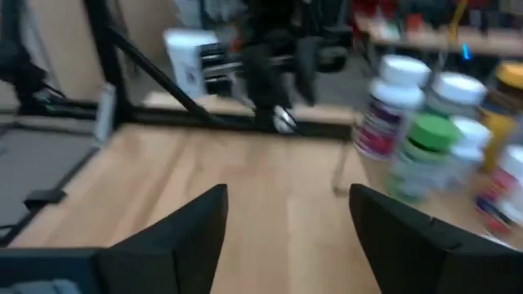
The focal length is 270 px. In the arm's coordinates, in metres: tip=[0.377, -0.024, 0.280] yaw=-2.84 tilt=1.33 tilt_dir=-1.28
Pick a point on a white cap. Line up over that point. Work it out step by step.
White cap: pixel (456, 86)
Spot straight below the gripper: below the image
Error right in the image ~ 0.226 m
Error up in the image ~ 0.228 m
Image right, in the arm's axes = (cos(yaw), sin(yaw)) = (cos(-2.84), sin(-2.84)) = (-0.955, -0.297)
Image up, in the arm's axes = (-sin(yaw), cos(yaw)) = (0.297, -0.955)
Move = error right * image right + error up * image up = 0.226 * (-0.955, -0.297) + 0.228 * (0.297, -0.955) = (-0.148, -0.285) m
New position = tip + move = (0.377, -0.024) + (-0.148, -0.285) = (0.229, -0.309) m
Length of the move = sqrt((-0.148)**2 + (-0.285)**2) = 0.321 m
Lined up before the move (within 0.02 m)? 0.321 >= 0.02, so no
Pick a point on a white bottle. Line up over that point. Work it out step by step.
White bottle: pixel (466, 158)
Spot straight below the gripper: below the image
Error right in the image ~ 0.225 m
Error up in the image ~ 0.160 m
Image right, in the arm's axes = (cos(yaw), sin(yaw)) = (cos(-2.84), sin(-2.84)) = (-0.955, -0.297)
Image up, in the arm's axes = (-sin(yaw), cos(yaw)) = (0.297, -0.955)
Move = error right * image right + error up * image up = 0.225 * (-0.955, -0.297) + 0.160 * (0.297, -0.955) = (-0.167, -0.220) m
New position = tip + move = (0.377, -0.024) + (-0.167, -0.220) = (0.210, -0.244) m
Length of the move = sqrt((-0.167)**2 + (-0.220)**2) = 0.276 m
Lined up before the move (within 0.02 m)? 0.276 >= 0.02, so no
